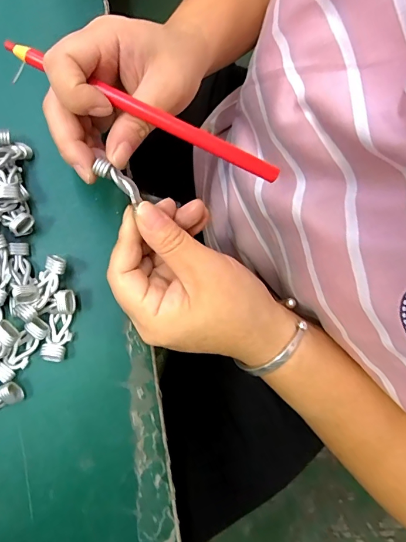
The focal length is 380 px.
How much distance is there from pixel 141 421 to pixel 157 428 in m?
0.012

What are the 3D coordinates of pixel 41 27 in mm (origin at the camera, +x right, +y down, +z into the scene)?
(-131, -197, 271)

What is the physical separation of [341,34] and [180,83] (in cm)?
9.0

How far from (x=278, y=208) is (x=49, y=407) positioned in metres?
0.200

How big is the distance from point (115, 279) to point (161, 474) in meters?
0.133

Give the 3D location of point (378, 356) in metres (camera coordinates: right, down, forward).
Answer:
(0.088, 0.043, 0.230)

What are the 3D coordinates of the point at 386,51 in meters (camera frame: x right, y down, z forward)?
(0.089, -0.114, 0.209)

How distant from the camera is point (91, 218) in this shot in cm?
25.8

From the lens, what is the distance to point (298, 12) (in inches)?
8.70

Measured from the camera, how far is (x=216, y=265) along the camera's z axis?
213 mm

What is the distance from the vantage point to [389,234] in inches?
8.29

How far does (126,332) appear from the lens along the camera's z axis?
25.8 cm

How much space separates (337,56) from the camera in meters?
0.223

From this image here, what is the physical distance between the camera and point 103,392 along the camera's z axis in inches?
9.87

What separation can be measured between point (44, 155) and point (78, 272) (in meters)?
0.090

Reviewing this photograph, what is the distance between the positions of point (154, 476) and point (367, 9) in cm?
29.2

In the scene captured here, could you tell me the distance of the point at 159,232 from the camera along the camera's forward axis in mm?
211

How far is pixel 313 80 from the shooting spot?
0.234 meters
